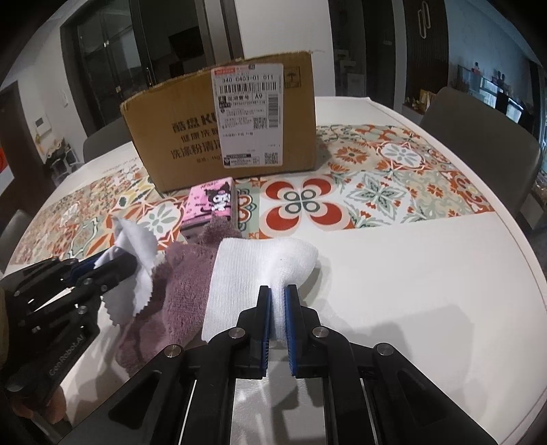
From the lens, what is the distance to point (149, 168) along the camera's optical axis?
23.8cm

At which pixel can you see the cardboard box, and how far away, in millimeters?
[178, 136], 210 millimeters

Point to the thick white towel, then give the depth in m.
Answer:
(259,263), 0.142 m

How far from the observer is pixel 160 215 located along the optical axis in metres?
0.243

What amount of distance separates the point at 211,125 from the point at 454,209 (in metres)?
0.303

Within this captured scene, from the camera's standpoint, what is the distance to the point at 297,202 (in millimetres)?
222

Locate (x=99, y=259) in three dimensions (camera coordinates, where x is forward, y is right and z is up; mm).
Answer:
(116, -132, -18)

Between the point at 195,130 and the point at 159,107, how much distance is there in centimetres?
5.4

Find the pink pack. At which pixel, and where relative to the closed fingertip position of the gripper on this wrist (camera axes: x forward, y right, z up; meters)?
(214,202), offset (0.065, -0.061, 0.068)

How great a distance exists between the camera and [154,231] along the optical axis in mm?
222

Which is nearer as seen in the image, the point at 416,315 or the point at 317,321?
the point at 317,321

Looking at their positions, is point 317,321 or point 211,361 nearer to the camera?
point 211,361

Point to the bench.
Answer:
(427, 274)

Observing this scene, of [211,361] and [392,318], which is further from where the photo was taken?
[392,318]

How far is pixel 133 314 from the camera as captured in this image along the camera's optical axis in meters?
0.134

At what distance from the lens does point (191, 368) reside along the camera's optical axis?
0.062 m

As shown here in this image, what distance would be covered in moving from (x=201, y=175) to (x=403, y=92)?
2633 mm

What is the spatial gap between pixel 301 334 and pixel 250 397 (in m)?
0.073

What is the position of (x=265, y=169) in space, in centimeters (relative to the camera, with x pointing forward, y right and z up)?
(25.4, -1.3, 8.3)

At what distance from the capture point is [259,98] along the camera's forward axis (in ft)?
0.605

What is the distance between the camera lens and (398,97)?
1.829m
